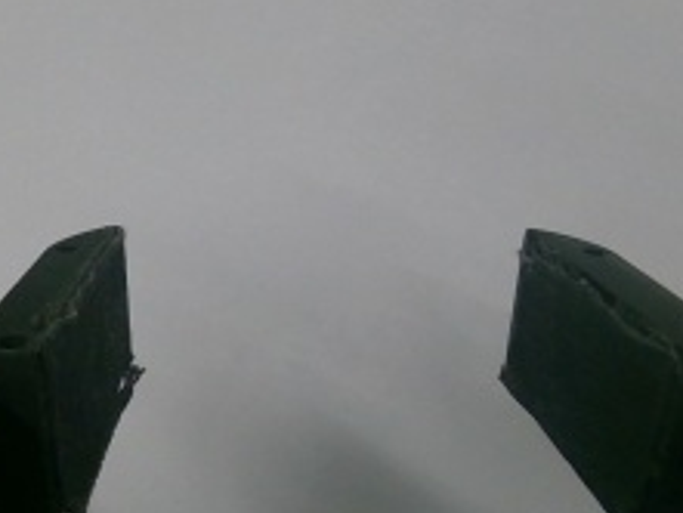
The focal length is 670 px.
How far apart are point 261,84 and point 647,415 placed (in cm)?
16.0

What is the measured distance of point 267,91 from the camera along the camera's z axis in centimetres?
20.5

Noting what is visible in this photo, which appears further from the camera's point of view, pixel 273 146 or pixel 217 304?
pixel 273 146

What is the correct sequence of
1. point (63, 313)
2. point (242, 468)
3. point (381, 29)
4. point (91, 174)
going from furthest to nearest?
1. point (381, 29)
2. point (91, 174)
3. point (242, 468)
4. point (63, 313)

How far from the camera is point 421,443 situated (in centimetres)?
13.5

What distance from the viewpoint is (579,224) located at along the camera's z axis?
0.550ft

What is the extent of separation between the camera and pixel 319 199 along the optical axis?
17.6 centimetres

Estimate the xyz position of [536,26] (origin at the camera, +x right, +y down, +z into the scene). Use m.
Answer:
(0.060, -0.072, 0.216)

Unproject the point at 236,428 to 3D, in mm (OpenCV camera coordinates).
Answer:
(-22, 36, 139)

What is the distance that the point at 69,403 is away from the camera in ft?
0.244

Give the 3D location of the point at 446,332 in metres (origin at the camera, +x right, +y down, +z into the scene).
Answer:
(0.022, 0.017, 0.151)

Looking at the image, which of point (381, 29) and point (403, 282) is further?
point (381, 29)

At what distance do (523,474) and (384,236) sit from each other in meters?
0.063

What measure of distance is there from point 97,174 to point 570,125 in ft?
0.433

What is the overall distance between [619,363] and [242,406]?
83 mm

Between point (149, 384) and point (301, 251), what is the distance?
0.049m

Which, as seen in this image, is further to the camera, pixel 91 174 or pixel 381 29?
pixel 381 29

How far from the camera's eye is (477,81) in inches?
7.93

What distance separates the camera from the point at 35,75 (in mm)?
218

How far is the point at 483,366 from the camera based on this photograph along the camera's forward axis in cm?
14.5

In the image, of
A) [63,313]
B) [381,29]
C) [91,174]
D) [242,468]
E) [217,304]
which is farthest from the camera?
[381,29]

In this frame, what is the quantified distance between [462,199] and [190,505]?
3.85 inches

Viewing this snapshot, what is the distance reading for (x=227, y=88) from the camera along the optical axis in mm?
208
